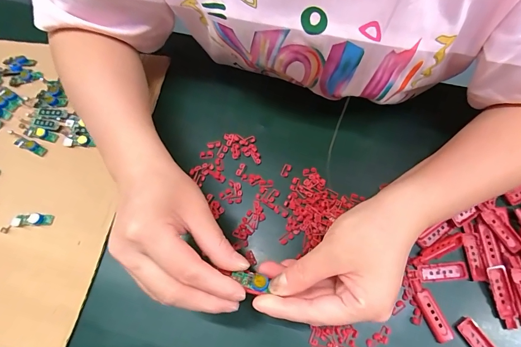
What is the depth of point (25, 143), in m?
0.37
